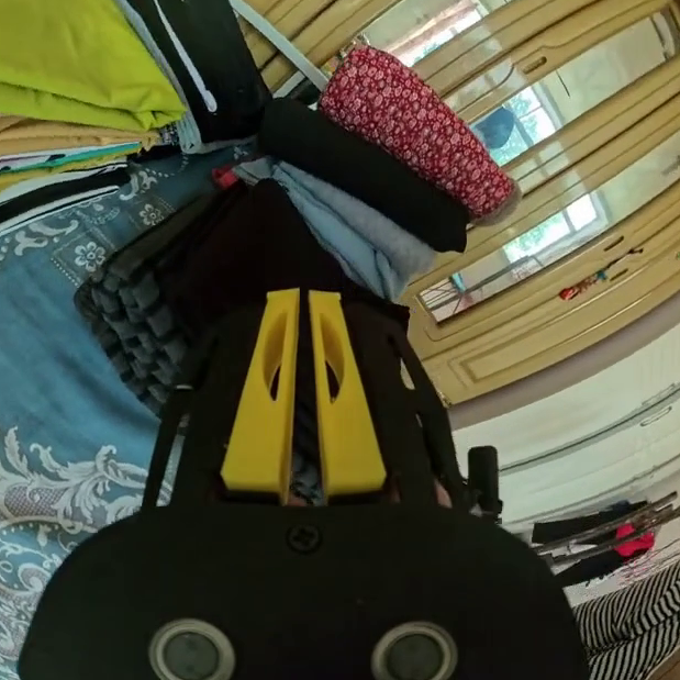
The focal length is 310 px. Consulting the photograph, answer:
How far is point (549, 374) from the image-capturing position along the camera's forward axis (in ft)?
4.695

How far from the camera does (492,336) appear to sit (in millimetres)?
1353

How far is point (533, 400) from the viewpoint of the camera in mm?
1440

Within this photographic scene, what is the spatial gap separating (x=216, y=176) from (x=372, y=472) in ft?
2.148

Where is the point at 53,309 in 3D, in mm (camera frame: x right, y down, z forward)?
(-316, -26, 249)

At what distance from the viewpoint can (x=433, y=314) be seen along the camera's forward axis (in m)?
1.368

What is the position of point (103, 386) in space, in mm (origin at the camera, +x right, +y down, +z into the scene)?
(-255, 57, 276)

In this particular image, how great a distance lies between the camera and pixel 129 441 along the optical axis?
0.279 meters

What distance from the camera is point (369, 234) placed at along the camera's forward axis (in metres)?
0.607

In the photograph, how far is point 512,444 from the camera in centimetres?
169.2

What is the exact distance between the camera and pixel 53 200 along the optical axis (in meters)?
0.255

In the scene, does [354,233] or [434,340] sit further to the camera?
[434,340]

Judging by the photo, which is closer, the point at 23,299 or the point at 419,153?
the point at 23,299

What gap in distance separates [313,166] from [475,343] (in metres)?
1.163

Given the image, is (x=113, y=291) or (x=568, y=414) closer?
(x=113, y=291)

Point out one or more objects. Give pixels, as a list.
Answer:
- black long pants (211, 268)

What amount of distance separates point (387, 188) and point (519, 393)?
143.3cm

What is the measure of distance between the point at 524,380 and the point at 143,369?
173.8cm
